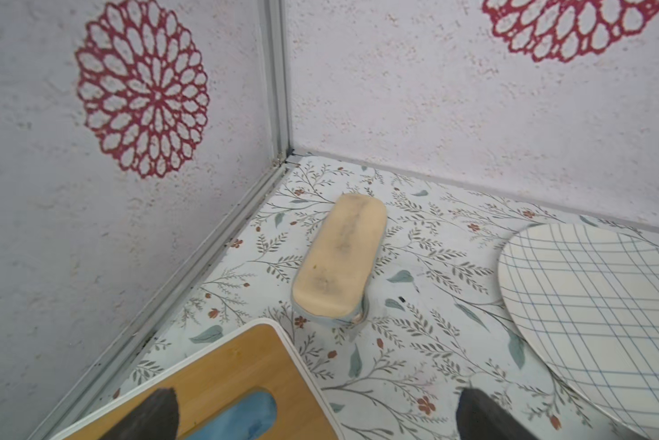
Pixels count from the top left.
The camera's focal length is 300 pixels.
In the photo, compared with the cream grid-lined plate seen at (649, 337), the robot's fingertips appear lower.
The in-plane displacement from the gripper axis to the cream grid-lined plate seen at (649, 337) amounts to 0.321 m right and 0.130 m down.
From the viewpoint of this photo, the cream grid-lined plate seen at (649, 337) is 0.294 m away.
